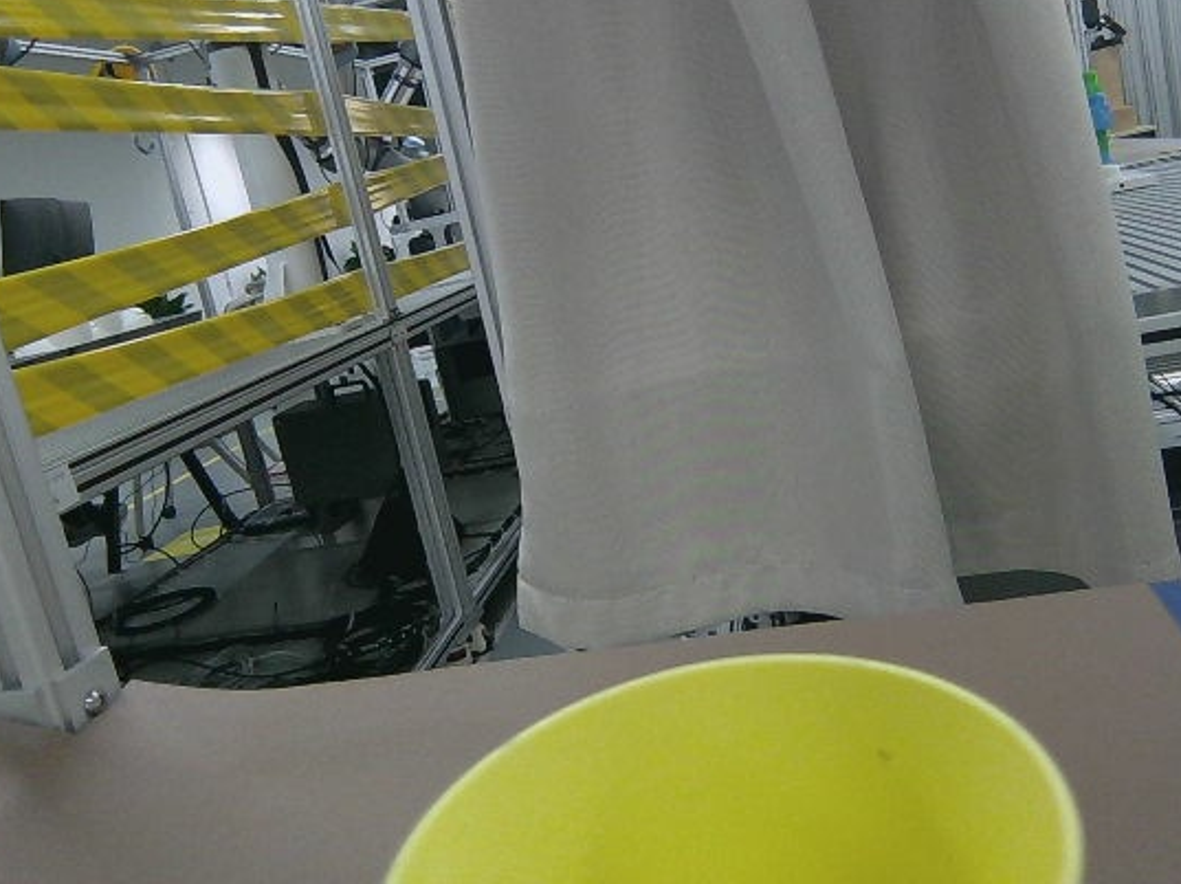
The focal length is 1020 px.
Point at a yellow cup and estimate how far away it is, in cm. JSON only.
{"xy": [799, 768], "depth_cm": 15.9}
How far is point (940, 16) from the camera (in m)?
0.814
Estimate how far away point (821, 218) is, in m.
0.808
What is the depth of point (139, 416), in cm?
137.7
